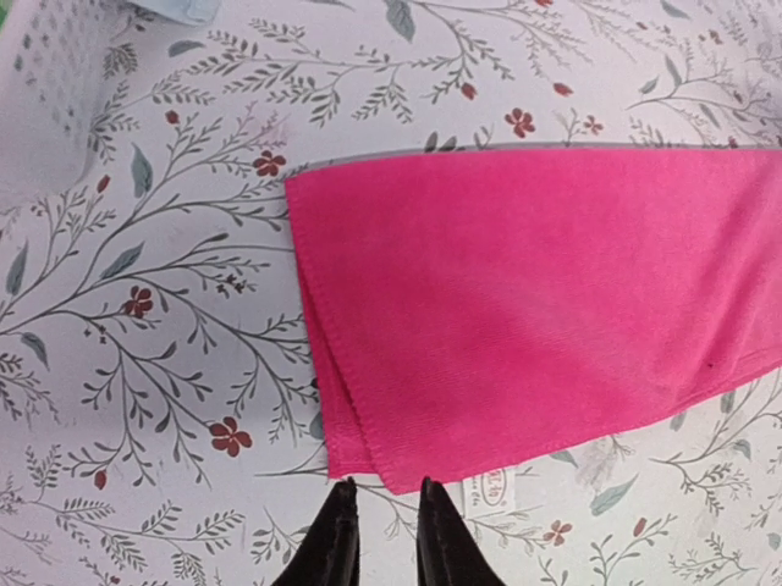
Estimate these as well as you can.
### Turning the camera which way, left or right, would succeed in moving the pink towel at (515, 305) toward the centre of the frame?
Right.

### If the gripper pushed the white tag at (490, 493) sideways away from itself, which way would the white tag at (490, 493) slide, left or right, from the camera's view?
Right.

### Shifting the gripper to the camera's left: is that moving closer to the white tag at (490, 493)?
No.

